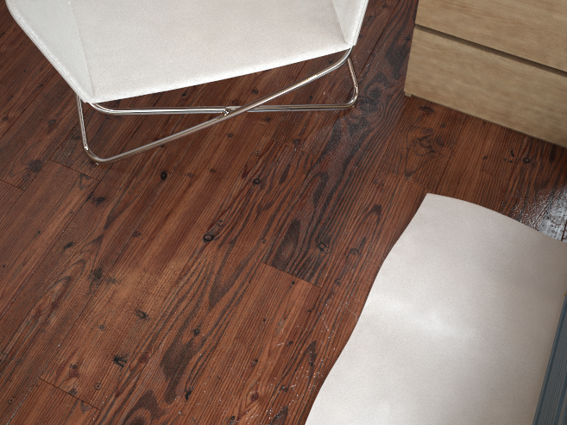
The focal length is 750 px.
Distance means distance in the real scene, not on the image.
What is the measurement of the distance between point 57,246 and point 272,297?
0.46 meters

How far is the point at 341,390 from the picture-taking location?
141cm

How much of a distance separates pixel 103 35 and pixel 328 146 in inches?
21.5

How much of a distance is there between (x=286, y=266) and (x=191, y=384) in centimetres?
28

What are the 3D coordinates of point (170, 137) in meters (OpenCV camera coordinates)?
(-0.24, -0.16, 1.57)

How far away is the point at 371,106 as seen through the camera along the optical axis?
1.73 m

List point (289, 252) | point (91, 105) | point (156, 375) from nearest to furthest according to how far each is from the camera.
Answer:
point (91, 105), point (156, 375), point (289, 252)

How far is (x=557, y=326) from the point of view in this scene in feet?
4.77

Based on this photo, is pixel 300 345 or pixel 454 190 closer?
pixel 300 345

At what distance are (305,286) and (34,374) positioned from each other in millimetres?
528

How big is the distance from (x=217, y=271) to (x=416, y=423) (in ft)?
1.54

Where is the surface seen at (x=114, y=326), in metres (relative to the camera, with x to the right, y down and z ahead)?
(-0.32, 0.21, 1.50)

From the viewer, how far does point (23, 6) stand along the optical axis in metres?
1.29

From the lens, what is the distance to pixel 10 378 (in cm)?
146

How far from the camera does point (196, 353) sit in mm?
1469

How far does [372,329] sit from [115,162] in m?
0.66

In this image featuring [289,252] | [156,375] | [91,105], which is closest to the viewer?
[91,105]

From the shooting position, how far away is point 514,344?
1440 mm

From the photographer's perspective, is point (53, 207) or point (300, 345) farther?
point (53, 207)

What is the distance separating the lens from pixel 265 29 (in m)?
1.44

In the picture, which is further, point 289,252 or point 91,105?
point 289,252

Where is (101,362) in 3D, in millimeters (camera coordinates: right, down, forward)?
(-337, 272, 1465)

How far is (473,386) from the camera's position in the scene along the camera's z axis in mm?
1419
